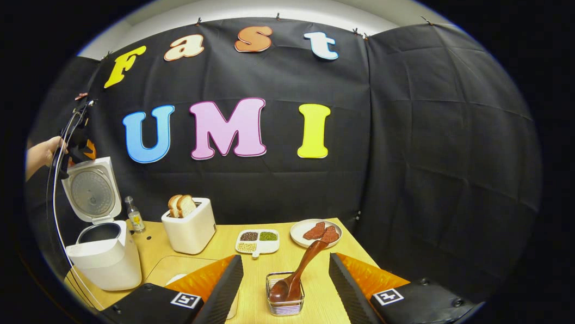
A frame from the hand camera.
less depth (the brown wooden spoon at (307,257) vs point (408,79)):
The brown wooden spoon at (307,257)
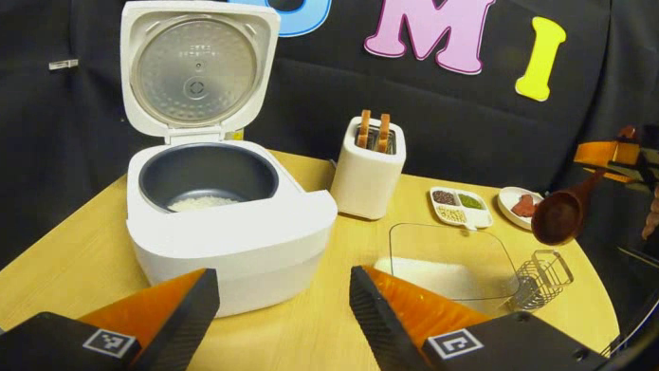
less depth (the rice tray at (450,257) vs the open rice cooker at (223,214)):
The open rice cooker
